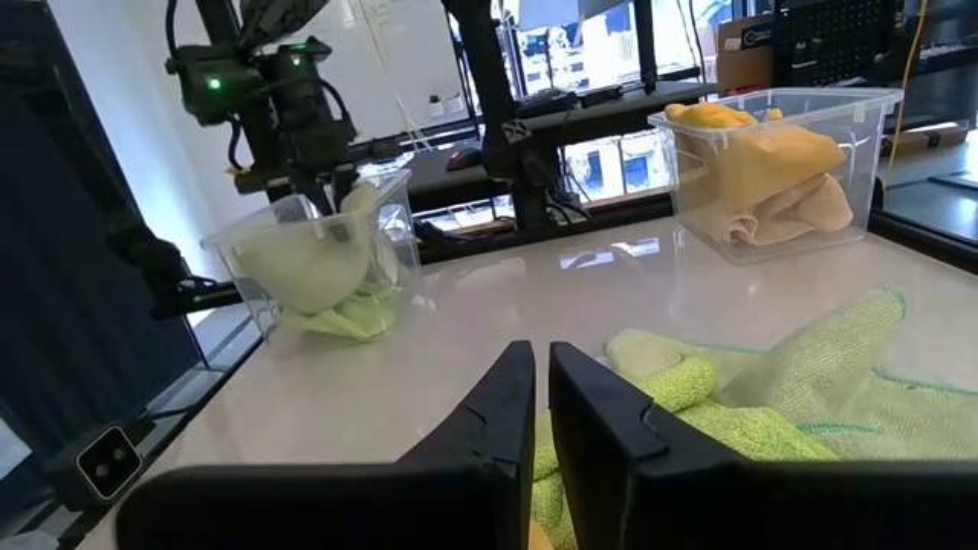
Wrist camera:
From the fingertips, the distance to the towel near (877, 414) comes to 30 cm.
